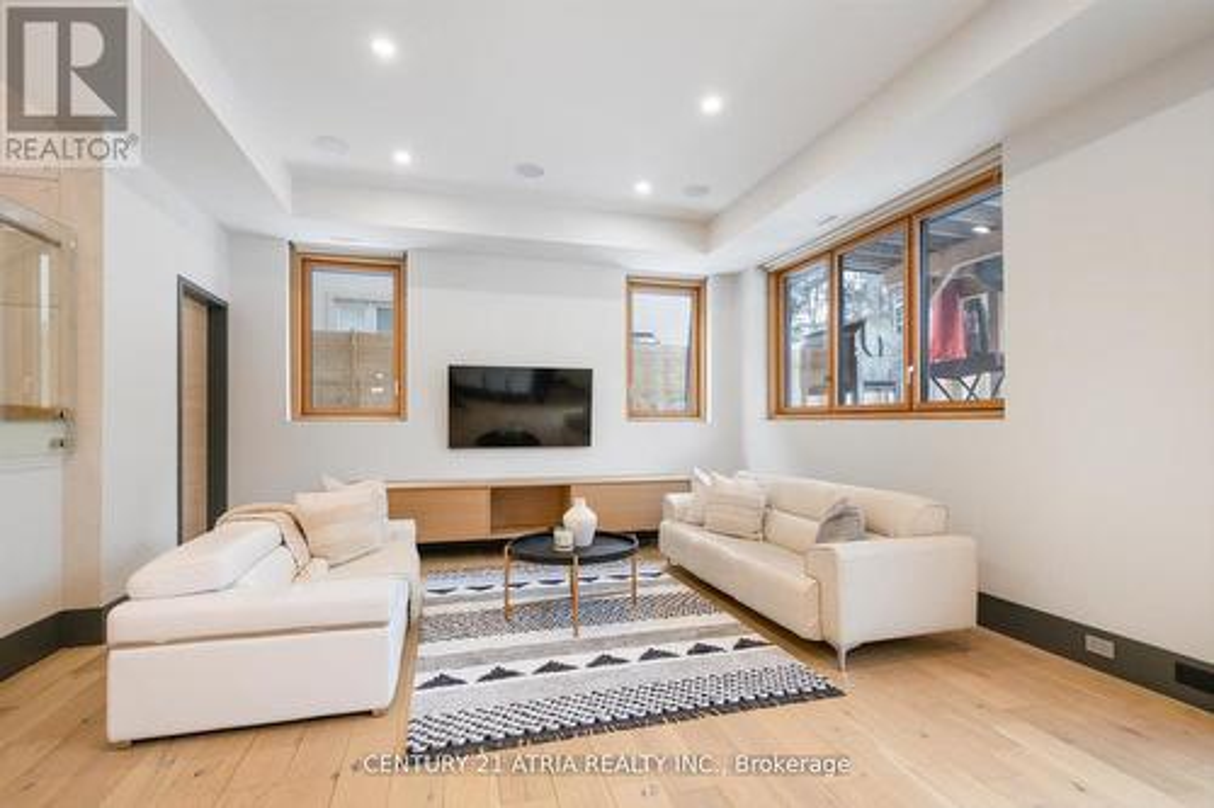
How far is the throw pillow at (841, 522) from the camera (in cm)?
308.0
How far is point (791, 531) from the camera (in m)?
3.62
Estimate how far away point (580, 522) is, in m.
3.47
